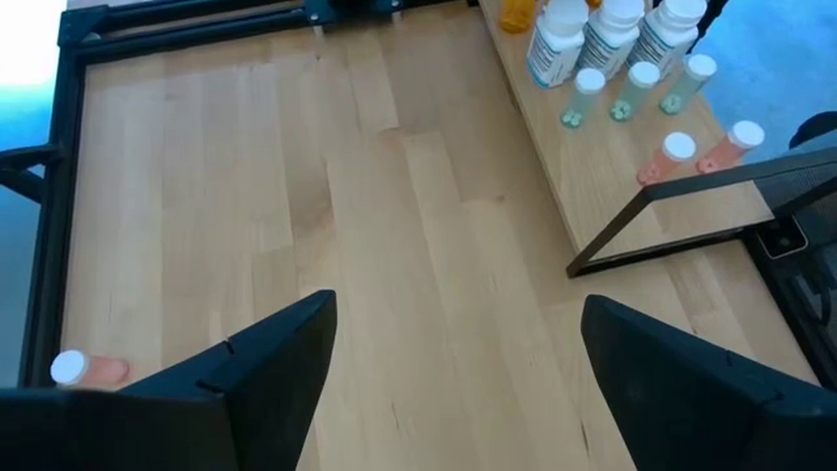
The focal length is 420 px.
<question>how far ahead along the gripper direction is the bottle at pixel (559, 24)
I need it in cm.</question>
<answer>35.0 cm in the pointing direction.</answer>
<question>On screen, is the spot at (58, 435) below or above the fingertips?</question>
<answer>In the photo, the spot at (58, 435) is below the fingertips.</answer>
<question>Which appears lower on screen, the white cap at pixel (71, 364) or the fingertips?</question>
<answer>The white cap at pixel (71, 364) is lower in the camera image.</answer>
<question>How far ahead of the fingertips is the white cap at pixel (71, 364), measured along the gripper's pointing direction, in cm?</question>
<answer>Close to 19.8 cm.</answer>
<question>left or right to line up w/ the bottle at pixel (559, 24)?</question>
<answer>The answer is right.</answer>
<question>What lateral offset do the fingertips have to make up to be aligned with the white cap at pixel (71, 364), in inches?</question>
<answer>Probably 12.1 in to the left.</answer>
